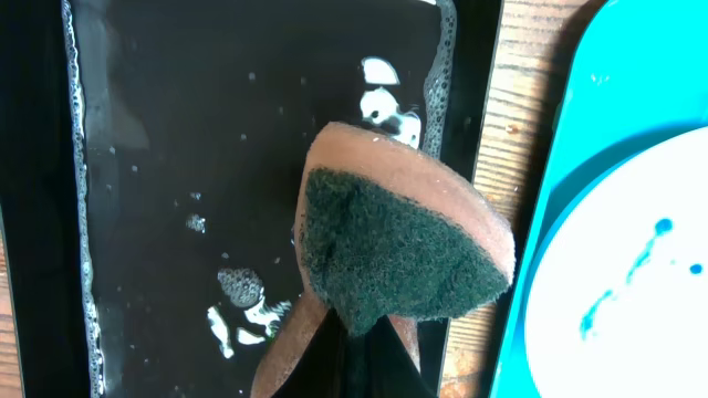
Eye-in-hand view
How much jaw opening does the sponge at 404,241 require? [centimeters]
around 5.0 cm
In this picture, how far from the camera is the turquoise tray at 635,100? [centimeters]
around 17.5 cm
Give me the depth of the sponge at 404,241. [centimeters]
around 8.3 cm
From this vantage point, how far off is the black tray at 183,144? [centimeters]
around 17.2 cm
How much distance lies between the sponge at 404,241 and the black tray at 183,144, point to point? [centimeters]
around 13.5 cm
